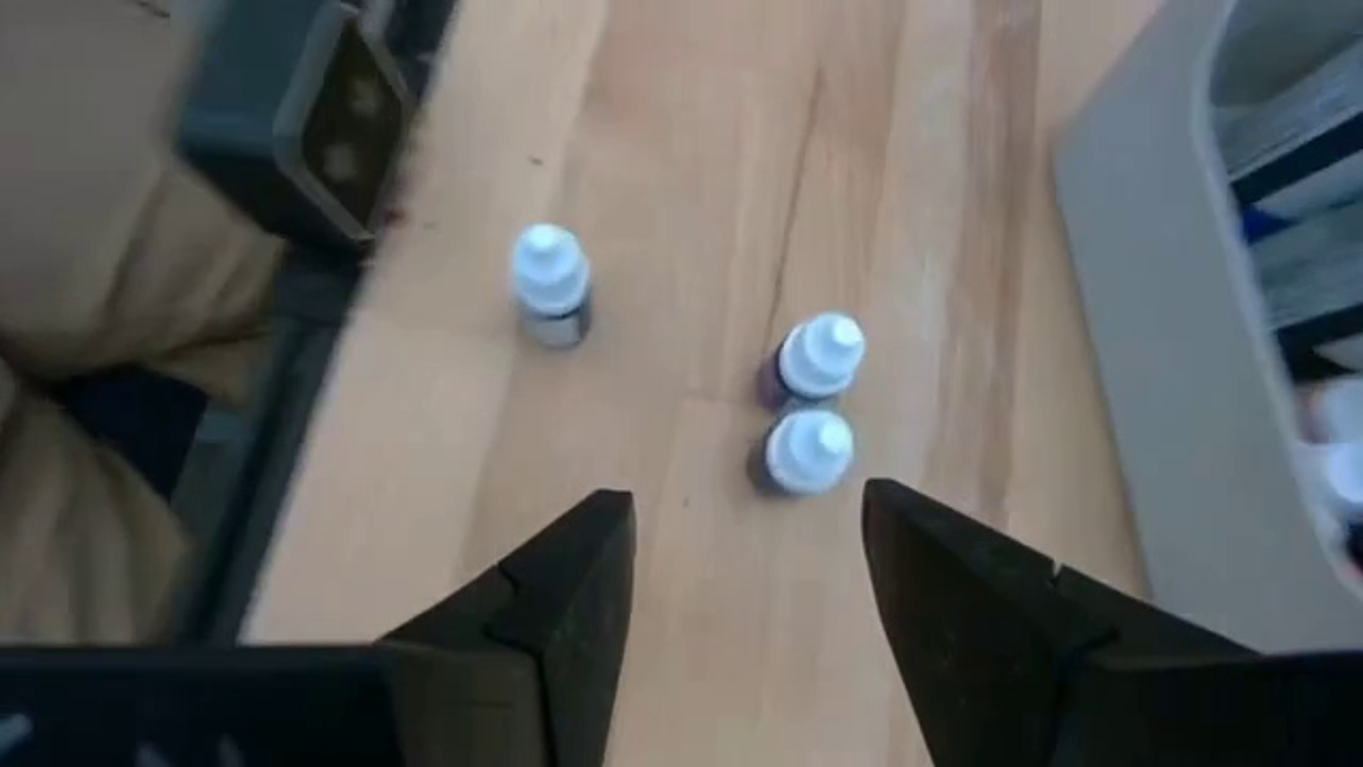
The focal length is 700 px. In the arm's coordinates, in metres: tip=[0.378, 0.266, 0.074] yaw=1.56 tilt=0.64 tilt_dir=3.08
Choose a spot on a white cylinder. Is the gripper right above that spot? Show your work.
White cylinder: at (812, 446)
Spot straight below the gripper: (716, 533)
Offset right in the image ≈ 0.016 m
Offset up in the image ≈ 0.015 m
Image right, in the arm's axes = (cos(yaw), sin(yaw)) = (cos(1.56), sin(1.56)) = (0.011, 1.000)
Image up, in the arm's axes = (-sin(yaw), cos(yaw)) = (-1.000, 0.011)
Move = offset right * image right + offset up * image up = 0.016 * (0.011, 1.000) + 0.015 * (-1.000, 0.011) = (-0.015, 0.016) m
New position = tip + move = (0.378, 0.266) + (-0.015, 0.016) = (0.363, 0.282) m
Distance to move = sqrt((-0.015)^2 + 0.016^2) = 0.022 m
Lined up (within 0.02 m)? 0.022 >= 0.02, so no
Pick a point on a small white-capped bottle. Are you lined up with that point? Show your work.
Small white-capped bottle: at (550, 269)
Spot straight below the gripper: (716, 533)
Offset right in the image ≈ -0.040 m
Offset up in the image ≈ 0.052 m
Image right, in the arm's axes = (cos(yaw), sin(yaw)) = (cos(1.56), sin(1.56)) = (0.011, 1.000)
Image up, in the arm's axes = (-sin(yaw), cos(yaw)) = (-1.000, 0.011)
Move = offset right * image right + offset up * image up = -0.040 * (0.011, 1.000) + 0.052 * (-1.000, 0.011) = (-0.052, -0.039) m
New position = tip + move = (0.378, 0.266) + (-0.052, -0.039) = (0.326, 0.227) m
Distance to move = sqrt((-0.052)^2 + (-0.039)^2) = 0.065 m
Lined up (within 0.02 m)? 0.065 >= 0.02, so no
